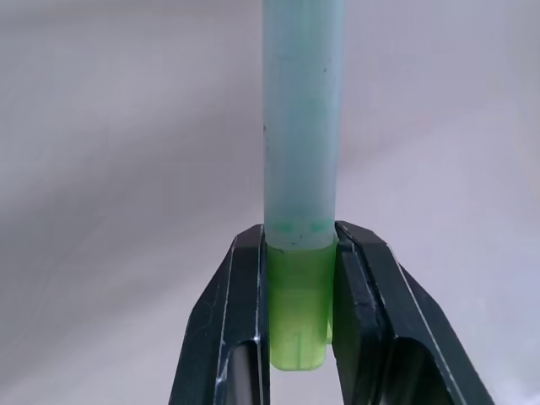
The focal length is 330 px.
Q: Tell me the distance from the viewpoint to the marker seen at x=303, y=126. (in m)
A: 0.07
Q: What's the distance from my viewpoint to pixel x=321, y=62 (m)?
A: 0.07
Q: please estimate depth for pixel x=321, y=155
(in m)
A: 0.07
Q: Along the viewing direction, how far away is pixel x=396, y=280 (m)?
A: 0.07
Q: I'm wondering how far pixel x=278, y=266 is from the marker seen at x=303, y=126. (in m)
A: 0.03
